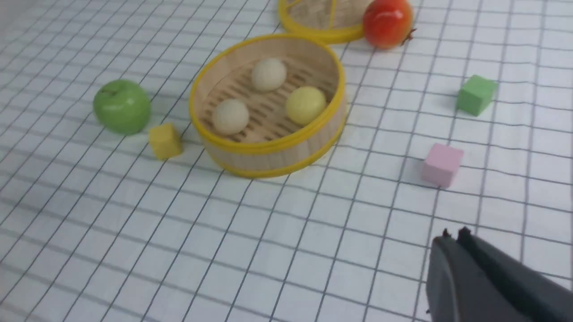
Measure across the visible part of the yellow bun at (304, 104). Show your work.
True size ≈ 5.6 cm
Endpoints: (290, 118), (319, 90)
Size in the image = √((319 − 290)² + (118 − 90)²) = 40 px
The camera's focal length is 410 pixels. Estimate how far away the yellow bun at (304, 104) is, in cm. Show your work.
Depth = focal length × true size ÷ size in the image = 410 × 5.6 ÷ 40 = 57.4 cm
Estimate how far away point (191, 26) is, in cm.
80.3
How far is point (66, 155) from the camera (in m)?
0.661
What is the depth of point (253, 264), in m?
0.489
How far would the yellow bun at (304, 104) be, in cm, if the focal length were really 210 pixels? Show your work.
Depth = focal length × true size ÷ size in the image = 210 × 5.6 ÷ 40 = 29.4 cm
